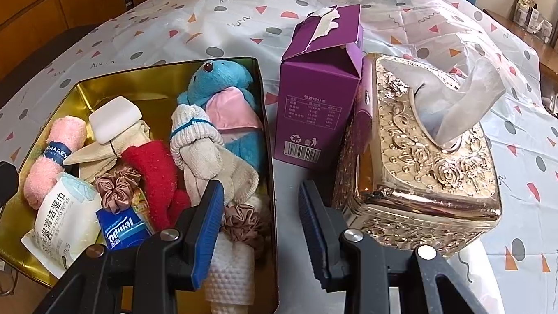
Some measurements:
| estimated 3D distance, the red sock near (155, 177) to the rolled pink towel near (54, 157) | 15.0 cm |
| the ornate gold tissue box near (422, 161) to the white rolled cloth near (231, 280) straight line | 14.0 cm |
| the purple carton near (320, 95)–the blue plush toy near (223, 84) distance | 11.5 cm |
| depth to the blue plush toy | 26.4 cm |
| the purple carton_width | 5.9 cm |
